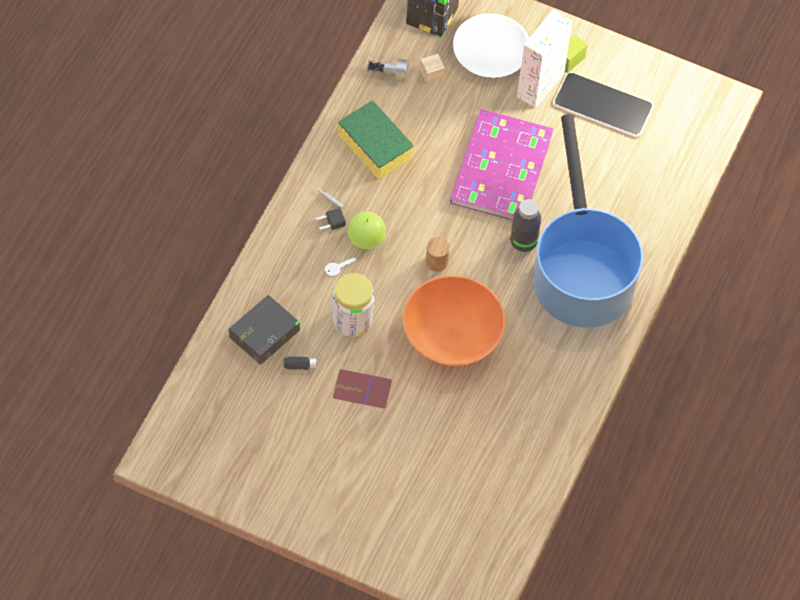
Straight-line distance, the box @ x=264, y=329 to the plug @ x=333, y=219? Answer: 0.8 ft
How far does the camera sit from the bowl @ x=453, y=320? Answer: 15.4 ft
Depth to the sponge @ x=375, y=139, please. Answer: 15.8 ft
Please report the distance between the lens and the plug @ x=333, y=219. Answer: 15.6 ft
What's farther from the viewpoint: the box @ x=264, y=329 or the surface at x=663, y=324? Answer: The surface at x=663, y=324
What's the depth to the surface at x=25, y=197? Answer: 18.7 ft
